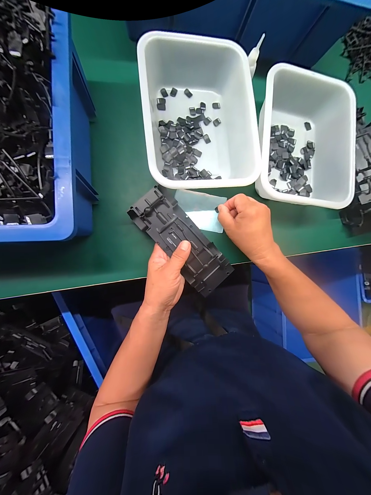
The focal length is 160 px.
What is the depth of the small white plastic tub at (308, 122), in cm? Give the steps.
Opposite edges: (305, 68), (305, 205)
Actual span ≈ 26.5 cm
Span in the image = 205 − 68 = 137 px
Distance from the camera = focal length × actual span / span in the image = 160 × 26.5 / 137 = 30.9 cm
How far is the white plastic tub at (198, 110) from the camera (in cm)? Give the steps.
Opposite edges: (198, 35), (198, 189)
Actual span ≈ 27.2 cm
Span in the image = 189 − 35 = 154 px
Distance from the camera = focal length × actual span / span in the image = 160 × 27.2 / 154 = 28.3 cm
